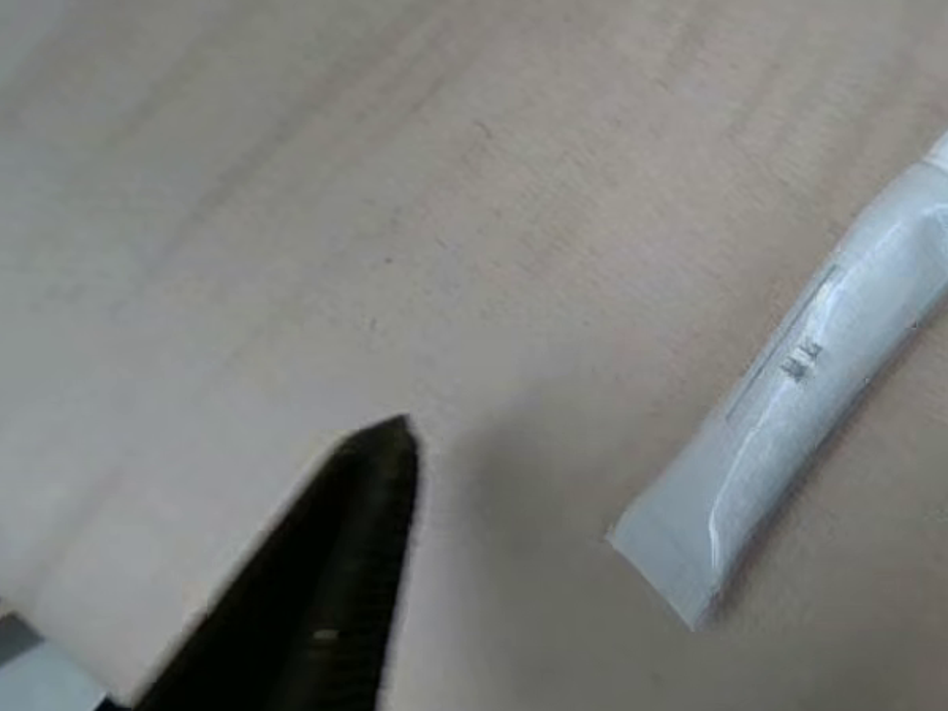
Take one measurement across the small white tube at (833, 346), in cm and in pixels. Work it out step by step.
True span ≈ 1.3 cm
Edges: (788, 312), (872, 375)
Apparent span = sqrt((872 - 788)^2 + (375 - 312)^2) = 105 px
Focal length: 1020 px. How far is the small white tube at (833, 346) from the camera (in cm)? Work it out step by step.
Depth = focal length * true span / apparent span = 1020 * 1.3 / 105 = 12.6 cm
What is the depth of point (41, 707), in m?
0.725
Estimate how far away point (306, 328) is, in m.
0.139
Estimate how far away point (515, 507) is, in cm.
13.4
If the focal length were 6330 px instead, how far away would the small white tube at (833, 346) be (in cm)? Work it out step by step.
Depth = focal length * true span / apparent span = 6330 * 1.3 / 105 = 78.4 cm
